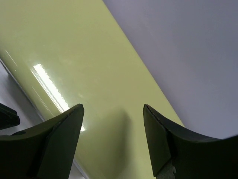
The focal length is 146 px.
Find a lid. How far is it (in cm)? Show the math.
Position in the image: (93, 74)
Edges: (41, 113), (135, 51)
Apparent size = √((135 - 41)² + (113 - 51)²) = 113 px
True size ≈ 13.7 cm
Distance = focal length × true size / apparent size = 146 × 13.7 / 113 = 17.7 cm
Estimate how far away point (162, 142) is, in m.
0.087
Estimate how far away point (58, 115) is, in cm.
11.0
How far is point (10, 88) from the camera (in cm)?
29.9
